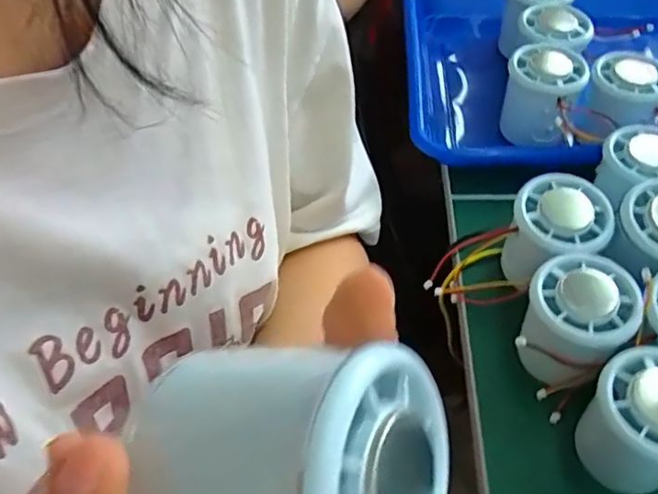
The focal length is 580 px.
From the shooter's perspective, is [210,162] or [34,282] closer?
[34,282]

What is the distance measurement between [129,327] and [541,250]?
0.210m

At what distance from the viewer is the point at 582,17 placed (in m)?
0.432

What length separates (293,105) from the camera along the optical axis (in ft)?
1.011

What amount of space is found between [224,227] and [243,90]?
0.060m

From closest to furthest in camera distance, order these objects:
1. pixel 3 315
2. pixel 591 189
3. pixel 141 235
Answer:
pixel 3 315, pixel 141 235, pixel 591 189

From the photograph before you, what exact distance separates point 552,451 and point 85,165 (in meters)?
0.252

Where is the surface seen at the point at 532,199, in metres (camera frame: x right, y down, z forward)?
(0.116, -0.027, 0.323)

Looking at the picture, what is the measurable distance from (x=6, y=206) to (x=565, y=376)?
26.0 centimetres

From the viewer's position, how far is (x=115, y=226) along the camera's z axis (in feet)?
0.720

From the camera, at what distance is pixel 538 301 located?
284 mm

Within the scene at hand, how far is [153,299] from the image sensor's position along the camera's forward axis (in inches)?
9.28

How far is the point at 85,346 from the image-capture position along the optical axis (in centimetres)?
21.8

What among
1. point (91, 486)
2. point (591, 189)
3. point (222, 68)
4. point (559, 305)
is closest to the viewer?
point (91, 486)

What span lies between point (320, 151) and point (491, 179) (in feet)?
0.528

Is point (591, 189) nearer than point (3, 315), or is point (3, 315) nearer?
point (3, 315)

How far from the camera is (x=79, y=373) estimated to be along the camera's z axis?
0.215m

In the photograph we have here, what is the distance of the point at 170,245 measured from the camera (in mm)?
238

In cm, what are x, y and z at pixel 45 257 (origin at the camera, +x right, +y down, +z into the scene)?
(-9.1, 0.4, 20.1)

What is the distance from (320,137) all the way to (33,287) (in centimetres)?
17.2

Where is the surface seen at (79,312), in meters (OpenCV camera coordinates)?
(-0.087, 0.024, 0.215)

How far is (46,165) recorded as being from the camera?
0.648 ft

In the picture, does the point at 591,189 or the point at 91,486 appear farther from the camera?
the point at 591,189
